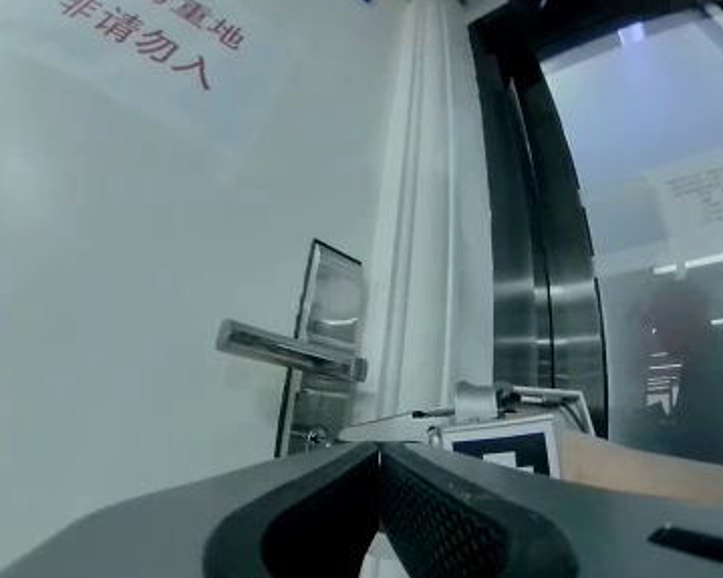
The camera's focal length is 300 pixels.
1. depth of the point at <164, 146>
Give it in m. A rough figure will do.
0.22 m from the camera.
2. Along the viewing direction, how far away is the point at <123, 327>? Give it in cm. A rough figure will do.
It's about 18 cm away.
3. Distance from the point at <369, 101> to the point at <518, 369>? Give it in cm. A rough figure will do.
It comes to 51 cm.
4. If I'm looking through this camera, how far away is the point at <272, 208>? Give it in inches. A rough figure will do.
The depth is 11 in.
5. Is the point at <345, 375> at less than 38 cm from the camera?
yes
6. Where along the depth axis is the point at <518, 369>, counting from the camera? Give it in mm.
Roughly 488 mm from the viewpoint.
